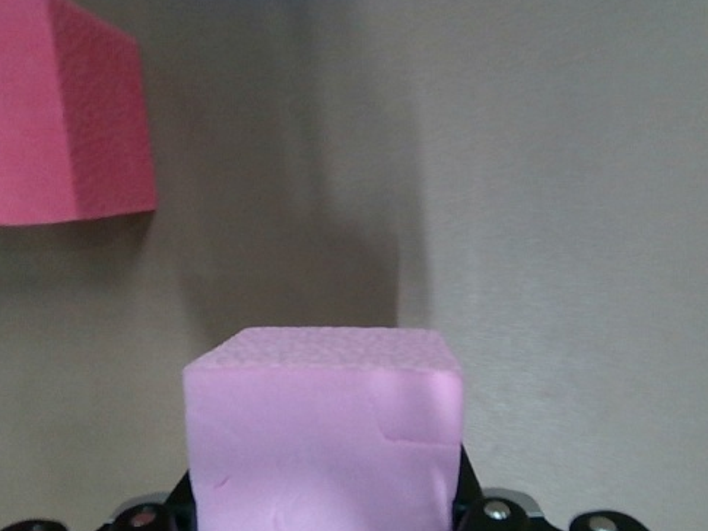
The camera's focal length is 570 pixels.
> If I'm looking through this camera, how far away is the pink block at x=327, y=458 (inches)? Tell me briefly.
Looking through the camera, the pink block at x=327, y=458 is about 4.8 in away.
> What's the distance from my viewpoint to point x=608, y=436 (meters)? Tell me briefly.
The camera is separated from point x=608, y=436 by 0.216 m.
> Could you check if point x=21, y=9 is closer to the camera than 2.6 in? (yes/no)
no
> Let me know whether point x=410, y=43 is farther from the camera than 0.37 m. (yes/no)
no
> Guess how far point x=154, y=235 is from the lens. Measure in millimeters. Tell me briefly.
Point x=154, y=235 has a depth from the camera of 209 mm.
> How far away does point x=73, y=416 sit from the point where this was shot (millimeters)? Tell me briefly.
The depth of point x=73, y=416 is 221 mm.
